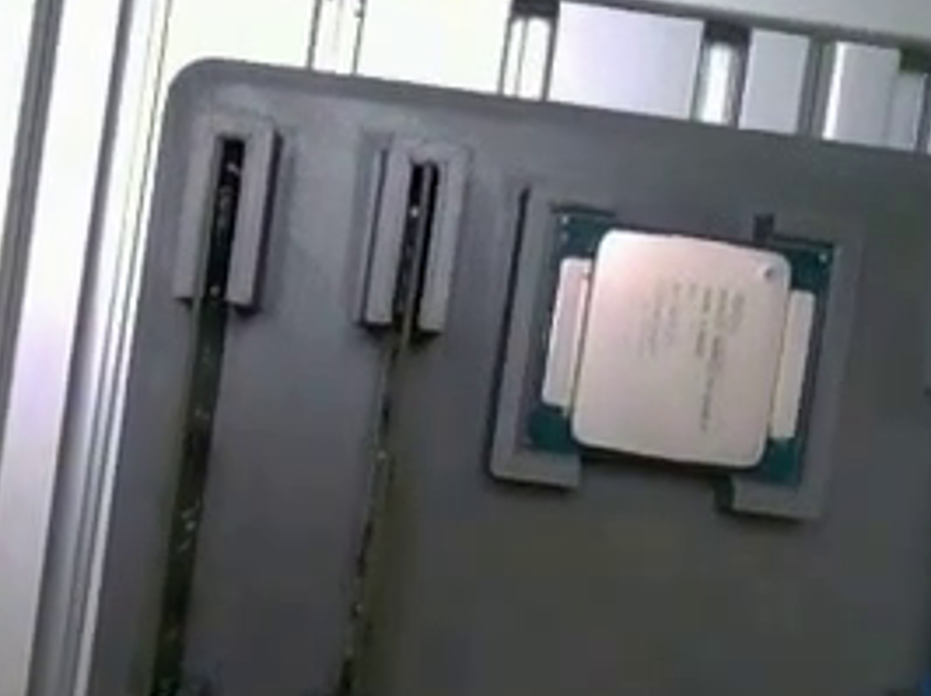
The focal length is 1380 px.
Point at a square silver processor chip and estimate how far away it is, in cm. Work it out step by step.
Position in the image: (666, 358)
Edge pixels: (550, 329), (782, 364)
Size in the image = √((782 - 550)² + (364 - 329)²) = 235 px
True size ≈ 4.4 cm
Distance from the camera = focal length × true size / size in the image = 1380 × 4.4 / 235 = 25.8 cm
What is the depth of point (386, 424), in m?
0.273
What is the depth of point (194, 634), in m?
0.277
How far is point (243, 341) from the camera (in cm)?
27.6
